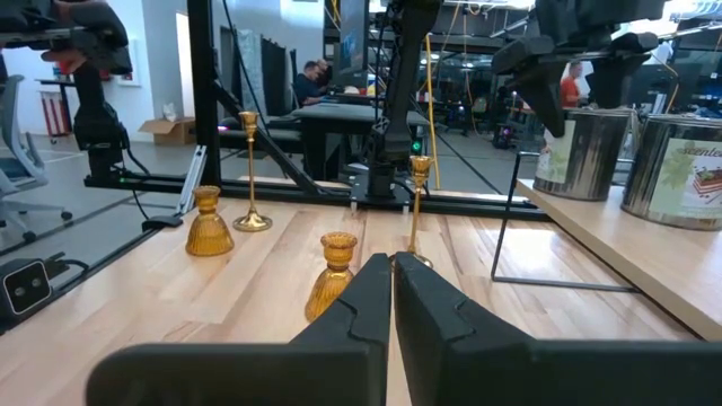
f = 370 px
Give me the range from the camera to point (47, 147). Give it in cm. -> 422.3
Depth of point (349, 64) minus depth of point (542, 300) in cm? -> 93.3
what's the real distance point (47, 147) to point (349, 64)
Give it in cm. -> 456.3
For this image, determine the depth of point (563, 302). Give it in cm. -> 46.5
closer to camera: point (656, 292) or point (317, 175)? -> point (656, 292)
